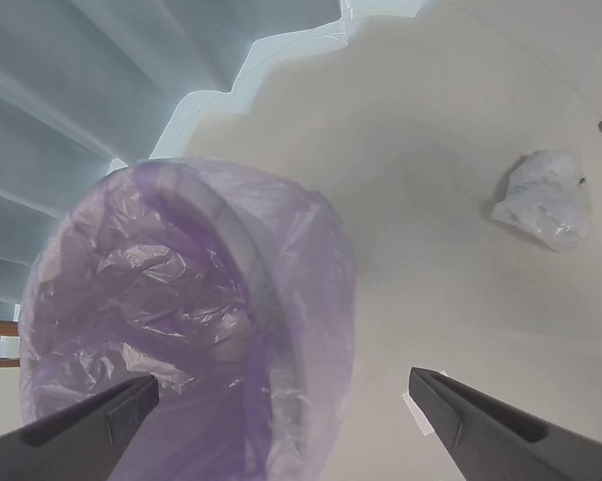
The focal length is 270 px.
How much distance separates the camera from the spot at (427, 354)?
Roughly 270 mm.
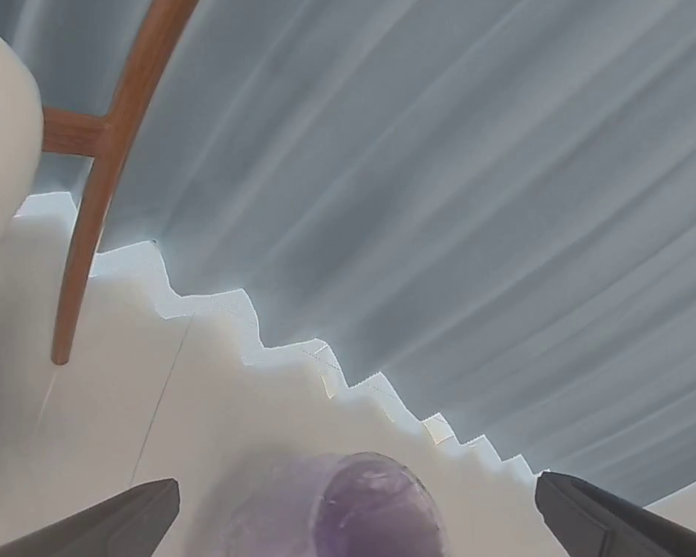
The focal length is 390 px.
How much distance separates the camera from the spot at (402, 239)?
Roughly 561 mm.
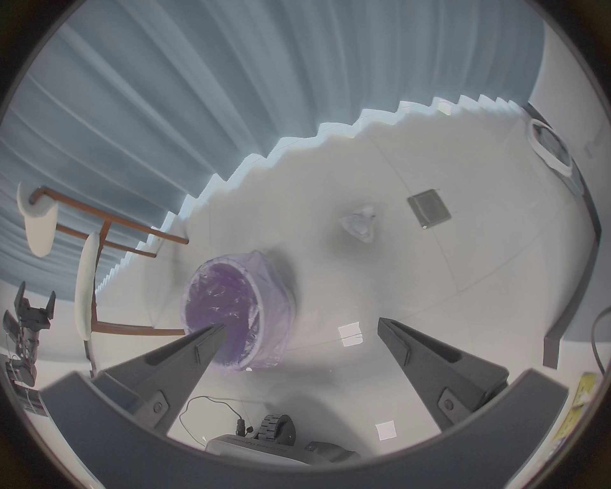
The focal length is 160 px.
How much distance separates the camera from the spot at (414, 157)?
Roughly 507 mm.
